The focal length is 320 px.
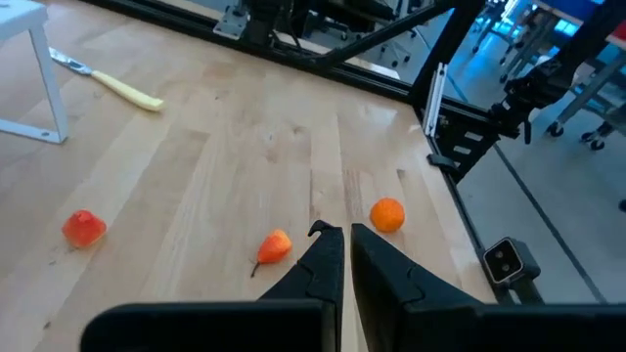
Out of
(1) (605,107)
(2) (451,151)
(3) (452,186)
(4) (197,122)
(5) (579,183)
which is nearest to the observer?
(4) (197,122)

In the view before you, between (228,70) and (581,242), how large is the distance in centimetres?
253.5

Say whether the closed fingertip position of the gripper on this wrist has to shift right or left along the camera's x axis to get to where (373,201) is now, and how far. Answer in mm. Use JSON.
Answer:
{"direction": "right", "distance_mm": 67}

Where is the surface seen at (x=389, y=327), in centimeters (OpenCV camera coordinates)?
(1.6, 3.1, 6.7)

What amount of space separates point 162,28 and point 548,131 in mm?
4038

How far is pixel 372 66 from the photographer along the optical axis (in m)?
0.780

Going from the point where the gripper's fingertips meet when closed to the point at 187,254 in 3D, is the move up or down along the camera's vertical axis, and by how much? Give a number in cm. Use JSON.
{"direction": "down", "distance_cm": 4.9}

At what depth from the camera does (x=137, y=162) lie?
1.125ft

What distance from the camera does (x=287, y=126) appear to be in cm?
48.6

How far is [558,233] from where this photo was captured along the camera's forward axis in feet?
6.820

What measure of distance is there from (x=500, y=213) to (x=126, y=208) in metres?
2.216

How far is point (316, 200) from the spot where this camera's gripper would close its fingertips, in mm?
281

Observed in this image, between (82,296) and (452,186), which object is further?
(452,186)

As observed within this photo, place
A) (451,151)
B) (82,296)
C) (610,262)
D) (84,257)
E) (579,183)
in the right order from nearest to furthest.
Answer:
(82,296)
(84,257)
(451,151)
(610,262)
(579,183)

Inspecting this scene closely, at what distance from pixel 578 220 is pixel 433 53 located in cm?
241.8

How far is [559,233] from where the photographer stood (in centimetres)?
208.3

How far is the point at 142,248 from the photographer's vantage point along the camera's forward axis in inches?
10.88

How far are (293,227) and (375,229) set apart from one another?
0.344 ft

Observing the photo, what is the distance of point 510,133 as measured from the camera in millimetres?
735

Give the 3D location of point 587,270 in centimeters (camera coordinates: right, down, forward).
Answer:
(163.4, 54.6, 188.2)

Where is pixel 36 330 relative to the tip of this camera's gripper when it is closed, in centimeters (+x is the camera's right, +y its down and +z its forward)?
(-19.9, 8.4, 10.3)

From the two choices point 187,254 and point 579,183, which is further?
point 579,183

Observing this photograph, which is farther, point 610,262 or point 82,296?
point 610,262

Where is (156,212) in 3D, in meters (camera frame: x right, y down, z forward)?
(-0.155, 0.032, 0.306)

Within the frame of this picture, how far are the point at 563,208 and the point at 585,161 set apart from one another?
4.228 ft

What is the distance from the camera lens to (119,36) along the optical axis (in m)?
0.518

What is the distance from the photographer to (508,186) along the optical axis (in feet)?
7.600
